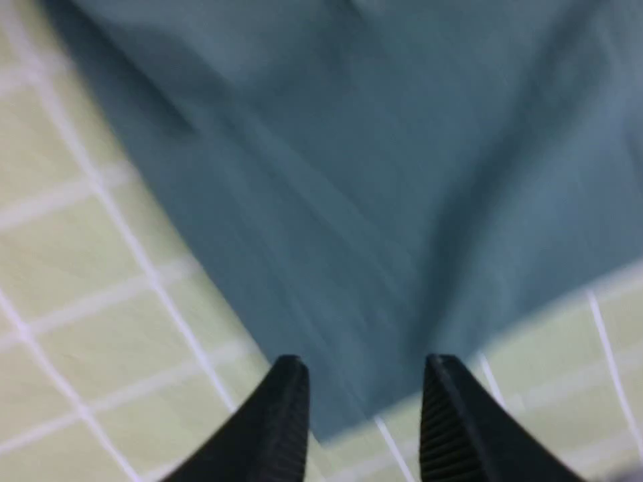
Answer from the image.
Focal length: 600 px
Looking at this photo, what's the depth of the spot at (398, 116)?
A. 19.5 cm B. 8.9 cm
A
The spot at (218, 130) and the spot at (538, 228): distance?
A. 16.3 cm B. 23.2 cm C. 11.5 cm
C
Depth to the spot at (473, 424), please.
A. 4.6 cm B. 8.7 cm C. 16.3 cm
B
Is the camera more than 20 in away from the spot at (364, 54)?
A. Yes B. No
B
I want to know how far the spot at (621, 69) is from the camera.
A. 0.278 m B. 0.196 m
B
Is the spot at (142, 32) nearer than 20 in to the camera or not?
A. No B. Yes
B
